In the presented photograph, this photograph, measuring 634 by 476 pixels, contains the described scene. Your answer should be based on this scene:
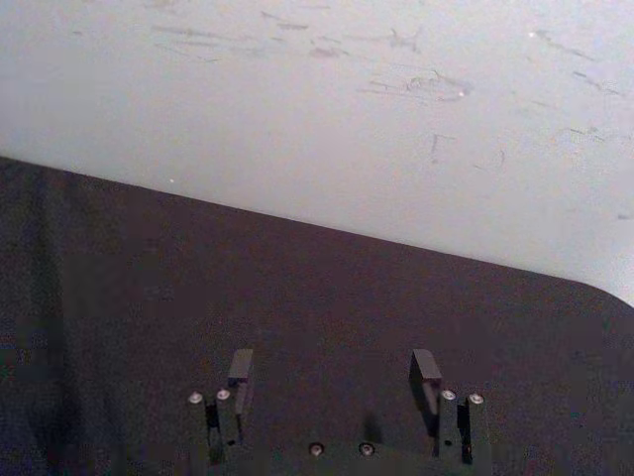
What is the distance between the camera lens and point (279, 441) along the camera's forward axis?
0.719 feet

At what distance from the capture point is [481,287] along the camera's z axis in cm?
34.2

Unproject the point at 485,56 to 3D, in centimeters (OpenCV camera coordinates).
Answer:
(13.5, -14.4, 30.6)

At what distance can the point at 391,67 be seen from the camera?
0.322 meters

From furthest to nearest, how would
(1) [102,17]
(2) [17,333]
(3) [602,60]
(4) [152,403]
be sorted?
(1) [102,17], (3) [602,60], (2) [17,333], (4) [152,403]

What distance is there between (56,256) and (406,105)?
31.3 cm

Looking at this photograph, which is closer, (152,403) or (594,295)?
(152,403)

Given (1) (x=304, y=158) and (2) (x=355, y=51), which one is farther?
(1) (x=304, y=158)

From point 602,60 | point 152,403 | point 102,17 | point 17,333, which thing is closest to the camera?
point 152,403

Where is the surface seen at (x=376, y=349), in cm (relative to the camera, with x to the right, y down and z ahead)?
(4.4, 7.9, 27.8)

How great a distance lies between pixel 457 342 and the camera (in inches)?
11.48

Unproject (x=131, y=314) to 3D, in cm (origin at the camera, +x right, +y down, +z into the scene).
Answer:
(-12.9, 5.4, 27.2)

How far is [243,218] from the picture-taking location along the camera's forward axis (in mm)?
390

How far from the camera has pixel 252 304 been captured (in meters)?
0.296

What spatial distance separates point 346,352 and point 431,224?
18.1 cm

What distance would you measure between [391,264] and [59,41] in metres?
0.367

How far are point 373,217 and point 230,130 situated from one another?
6.54 inches

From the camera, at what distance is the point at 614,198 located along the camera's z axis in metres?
0.351

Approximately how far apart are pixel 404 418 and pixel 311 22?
0.302 m

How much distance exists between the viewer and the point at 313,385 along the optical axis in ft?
0.817

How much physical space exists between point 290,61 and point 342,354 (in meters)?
0.243

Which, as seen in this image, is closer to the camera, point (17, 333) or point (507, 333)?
point (17, 333)

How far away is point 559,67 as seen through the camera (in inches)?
11.92
